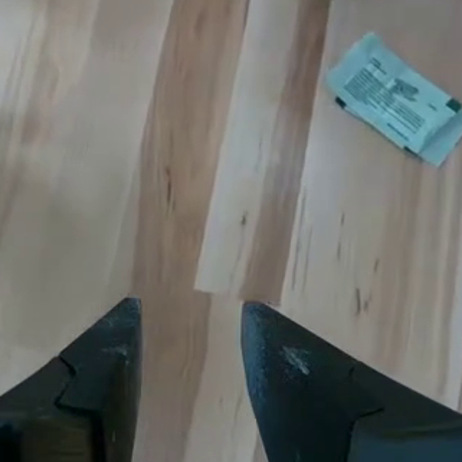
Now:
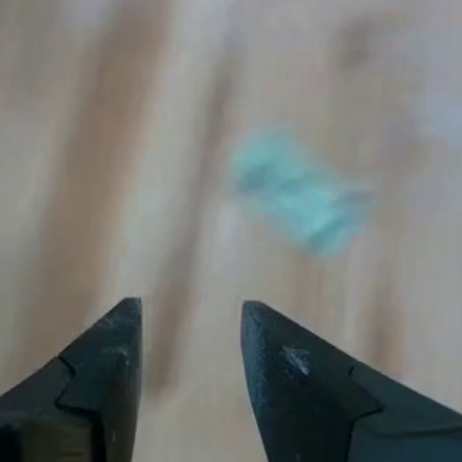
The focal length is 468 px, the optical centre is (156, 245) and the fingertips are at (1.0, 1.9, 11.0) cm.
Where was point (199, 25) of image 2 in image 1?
out of view
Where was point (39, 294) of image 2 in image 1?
[148, 219]
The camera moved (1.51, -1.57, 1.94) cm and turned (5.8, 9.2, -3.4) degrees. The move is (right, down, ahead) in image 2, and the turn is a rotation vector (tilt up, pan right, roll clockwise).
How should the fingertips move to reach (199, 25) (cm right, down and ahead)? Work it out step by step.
Same point in image 1: out of view, so can't triangulate
Depth by eye ~ 27.6 cm
Right of the camera = (x - centre x) * depth / focal length = (199 - 156) * 27.6 / 468 = 2.5 cm
Down from the camera = (y - centre y) * depth / focal length = (25 - 245) * 27.6 / 468 = -13.0 cm
From the fingertips = (right, down, depth) - fingertips = (2.5, -13.0, 27.6) - (1.0, 1.9, 11.0) = (1.5, -14.9, 16.6) cm
Would the fingertips close on that exact spot? no
